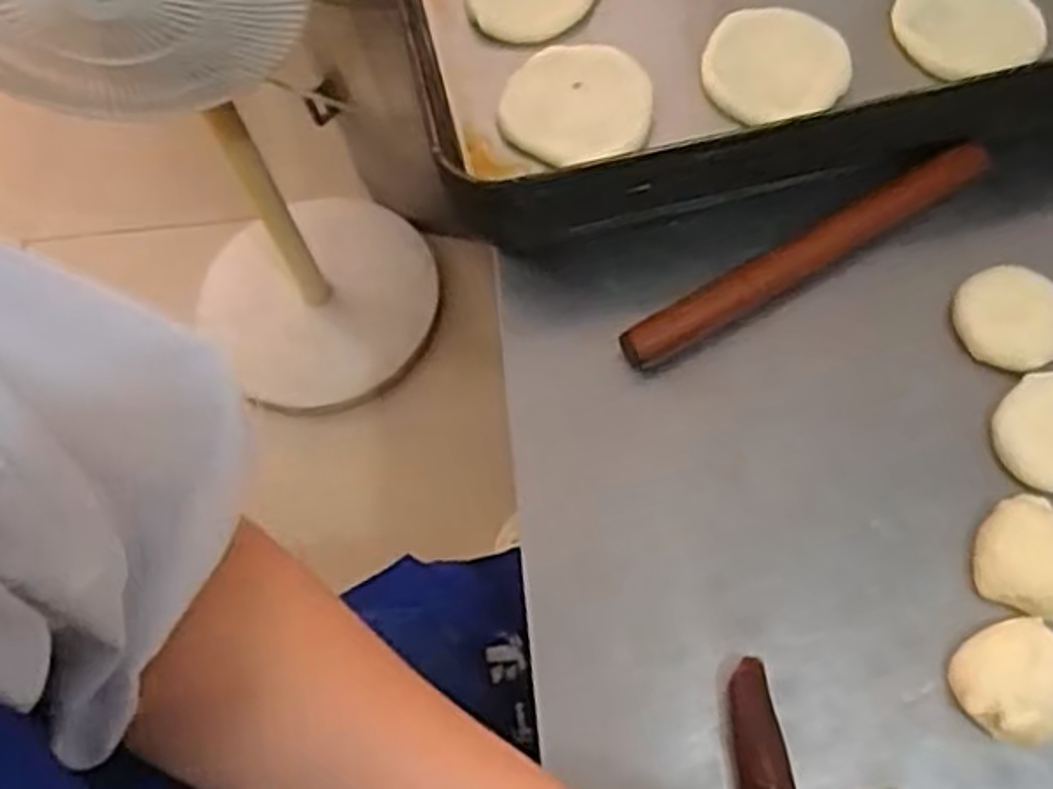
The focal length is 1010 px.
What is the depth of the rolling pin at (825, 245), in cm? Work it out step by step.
Opposite edges: (623, 361), (987, 156)
Real size ~ 26.5 cm
Size in the image = sqrt((987 - 623)**2 + (361 - 156)**2) = 418 px
Distance = focal length * real size / size in the image = 1010 * 26.5 / 418 = 64.0 cm
